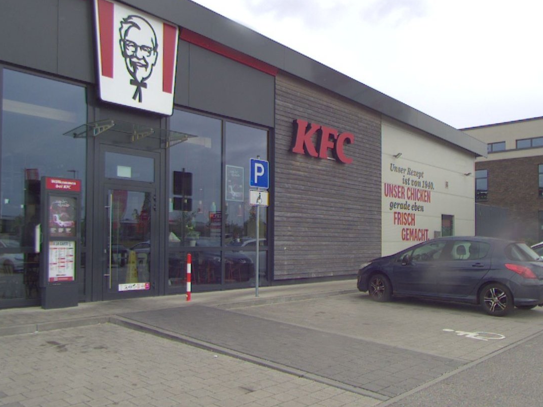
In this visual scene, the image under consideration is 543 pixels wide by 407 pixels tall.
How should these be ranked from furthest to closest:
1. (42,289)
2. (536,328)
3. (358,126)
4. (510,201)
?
(510,201) > (358,126) > (42,289) > (536,328)

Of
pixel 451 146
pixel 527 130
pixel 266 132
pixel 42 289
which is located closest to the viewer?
pixel 42 289

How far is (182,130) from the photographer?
10.4 m

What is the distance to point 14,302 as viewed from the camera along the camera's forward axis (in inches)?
334

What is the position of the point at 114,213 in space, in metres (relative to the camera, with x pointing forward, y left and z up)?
(41.49, 13.21, -0.83)

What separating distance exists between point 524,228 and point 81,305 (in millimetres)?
30906

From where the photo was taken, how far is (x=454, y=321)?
816cm

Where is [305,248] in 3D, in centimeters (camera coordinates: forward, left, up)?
(1421, -98, -124)

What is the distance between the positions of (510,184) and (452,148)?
13.2m

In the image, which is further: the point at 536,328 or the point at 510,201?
the point at 510,201

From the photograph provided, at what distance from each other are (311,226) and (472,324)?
23.0 feet

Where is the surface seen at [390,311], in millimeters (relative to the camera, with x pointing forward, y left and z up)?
(8945, -2167, -1906)

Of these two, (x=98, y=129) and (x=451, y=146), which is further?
(x=451, y=146)

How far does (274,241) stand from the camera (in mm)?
13301

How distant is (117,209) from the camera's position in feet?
136

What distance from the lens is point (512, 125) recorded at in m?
36.3

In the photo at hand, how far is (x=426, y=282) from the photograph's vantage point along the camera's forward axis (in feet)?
34.1

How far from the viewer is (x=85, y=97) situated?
31.6 feet

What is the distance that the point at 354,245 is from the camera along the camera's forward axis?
52.7 feet

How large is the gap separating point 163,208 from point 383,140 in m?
9.68

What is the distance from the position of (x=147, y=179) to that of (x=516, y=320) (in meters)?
7.57

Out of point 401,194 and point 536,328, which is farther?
point 401,194

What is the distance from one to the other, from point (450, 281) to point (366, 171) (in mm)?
7208
